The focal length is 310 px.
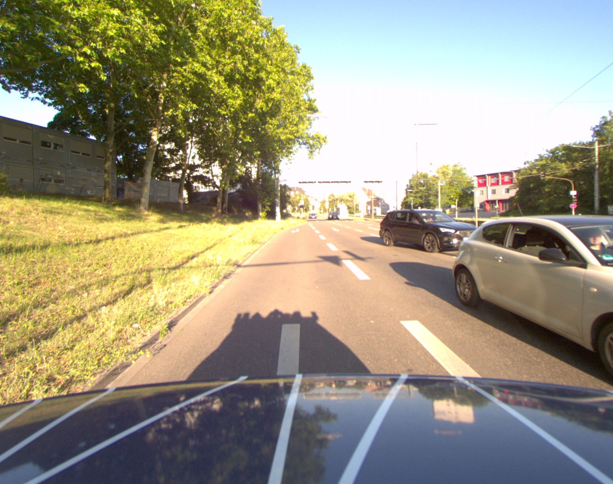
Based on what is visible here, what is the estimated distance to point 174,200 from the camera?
39799mm

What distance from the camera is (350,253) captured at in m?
12.9

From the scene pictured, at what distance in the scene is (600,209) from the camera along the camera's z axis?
46.7m

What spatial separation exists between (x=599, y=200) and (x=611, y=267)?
60617mm

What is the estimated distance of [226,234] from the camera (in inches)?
806

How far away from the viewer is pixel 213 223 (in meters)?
26.2

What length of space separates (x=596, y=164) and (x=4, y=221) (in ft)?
203

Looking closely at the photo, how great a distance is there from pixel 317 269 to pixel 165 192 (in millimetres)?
34741

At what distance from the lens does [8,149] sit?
22339 mm

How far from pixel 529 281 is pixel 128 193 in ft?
116

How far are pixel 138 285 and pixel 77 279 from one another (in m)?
1.19

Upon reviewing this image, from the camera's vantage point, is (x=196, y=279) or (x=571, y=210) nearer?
(x=196, y=279)

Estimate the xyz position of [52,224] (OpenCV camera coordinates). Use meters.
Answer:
(-9.10, -0.64, 10.87)

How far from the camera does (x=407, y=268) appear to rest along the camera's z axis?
30.8 ft

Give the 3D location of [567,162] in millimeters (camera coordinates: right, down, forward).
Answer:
(40191, -12458, 48315)

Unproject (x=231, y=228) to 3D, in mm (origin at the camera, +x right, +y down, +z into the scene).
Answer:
(-6294, -1165, 25633)

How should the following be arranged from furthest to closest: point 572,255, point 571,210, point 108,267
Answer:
point 571,210 > point 108,267 > point 572,255

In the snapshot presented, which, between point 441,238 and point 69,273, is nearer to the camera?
point 69,273

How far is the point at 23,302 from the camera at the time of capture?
16.5 ft

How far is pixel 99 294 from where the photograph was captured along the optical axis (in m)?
6.14

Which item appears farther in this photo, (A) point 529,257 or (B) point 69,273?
(B) point 69,273

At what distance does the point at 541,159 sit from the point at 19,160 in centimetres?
6938

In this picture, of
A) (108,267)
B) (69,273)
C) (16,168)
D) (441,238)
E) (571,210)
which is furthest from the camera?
(571,210)
